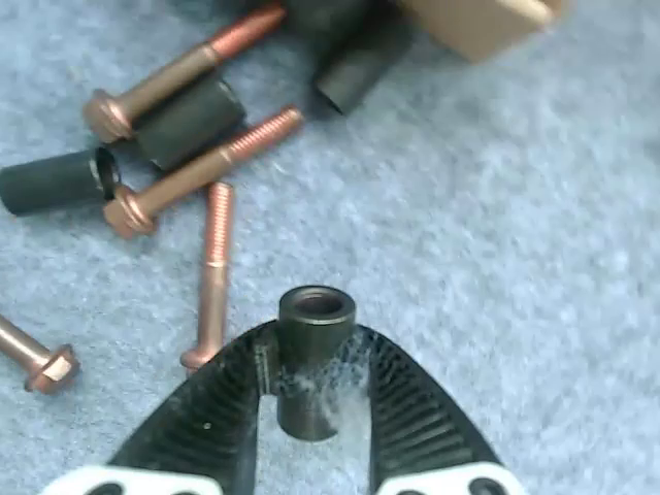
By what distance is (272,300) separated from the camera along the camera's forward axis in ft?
0.591

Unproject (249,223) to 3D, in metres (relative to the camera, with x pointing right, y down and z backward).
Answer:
(-0.035, -0.009, -0.174)

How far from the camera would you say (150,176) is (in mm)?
169

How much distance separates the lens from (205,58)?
0.153 metres

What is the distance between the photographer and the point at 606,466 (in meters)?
0.202

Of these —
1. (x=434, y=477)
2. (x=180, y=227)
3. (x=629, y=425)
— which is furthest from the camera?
(x=629, y=425)

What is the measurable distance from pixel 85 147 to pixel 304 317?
0.114m

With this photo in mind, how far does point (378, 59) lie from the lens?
0.497ft

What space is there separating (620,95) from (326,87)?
10.8 cm

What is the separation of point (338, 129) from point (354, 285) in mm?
59

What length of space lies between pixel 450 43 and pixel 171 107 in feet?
0.312

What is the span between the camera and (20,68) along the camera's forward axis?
0.520ft

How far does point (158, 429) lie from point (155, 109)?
11.1cm

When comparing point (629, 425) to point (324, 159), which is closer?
point (324, 159)

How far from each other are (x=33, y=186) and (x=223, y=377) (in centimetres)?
10.4

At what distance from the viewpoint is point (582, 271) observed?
18.3cm

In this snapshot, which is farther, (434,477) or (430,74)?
(430,74)

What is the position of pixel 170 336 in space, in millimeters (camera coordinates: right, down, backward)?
(-67, 35, -181)

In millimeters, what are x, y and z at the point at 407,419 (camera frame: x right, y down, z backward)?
(13, 34, -91)

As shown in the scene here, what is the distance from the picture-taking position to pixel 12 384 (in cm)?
18.3

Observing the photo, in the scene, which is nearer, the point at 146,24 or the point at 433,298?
the point at 146,24

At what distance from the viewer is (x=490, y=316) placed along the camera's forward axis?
18.5cm

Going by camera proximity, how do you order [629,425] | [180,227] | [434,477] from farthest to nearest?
[629,425], [180,227], [434,477]
